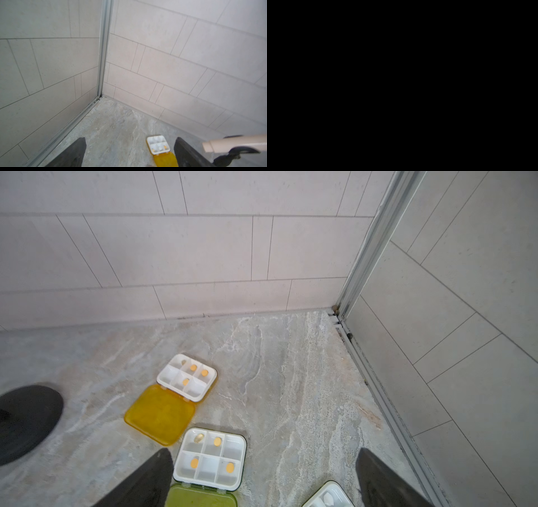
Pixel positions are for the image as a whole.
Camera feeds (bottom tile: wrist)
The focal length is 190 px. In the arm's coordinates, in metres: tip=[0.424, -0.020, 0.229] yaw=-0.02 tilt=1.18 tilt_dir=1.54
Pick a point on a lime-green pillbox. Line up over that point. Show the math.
Lime-green pillbox: pixel (210, 458)
Going straight down, the gripper lands at: (254, 499)
Error right in the image ≈ -0.069 m
Error up in the image ≈ 0.044 m
Image right, in the arm's axes = (cos(yaw), sin(yaw)) = (cos(-0.02), sin(-0.02)) = (1.000, -0.020)
Image up, in the arm's axes = (-sin(yaw), cos(yaw)) = (0.020, 1.000)
Move = error right × image right + error up × image up = -0.069 × (1.000, -0.020) + 0.044 × (0.020, 1.000) = (-0.068, 0.045) m
Target = tip + move = (0.424, -0.020) + (-0.068, 0.045) = (0.356, 0.025) m
Distance to move = √((-0.068)² + 0.045²) = 0.082 m
Already lined up (within 0.02 m)? 0.082 ≥ 0.02, so no
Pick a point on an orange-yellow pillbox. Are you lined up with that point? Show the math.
Orange-yellow pillbox: pixel (174, 401)
Going straight down, the gripper lands at: (254, 499)
Error right in the image ≈ -0.143 m
Error up in the image ≈ 0.124 m
Image right, in the arm's axes = (cos(yaw), sin(yaw)) = (cos(-0.02), sin(-0.02)) = (1.000, -0.020)
Image up, in the arm's axes = (-sin(yaw), cos(yaw)) = (0.020, 1.000)
Move = error right × image right + error up × image up = -0.143 × (1.000, -0.020) + 0.124 × (0.020, 1.000) = (-0.141, 0.127) m
Target = tip + move = (0.424, -0.020) + (-0.141, 0.127) = (0.283, 0.107) m
Distance to move = √((-0.141)² + 0.127²) = 0.190 m
Lined up (within 0.02 m)? 0.190 ≥ 0.02, so no
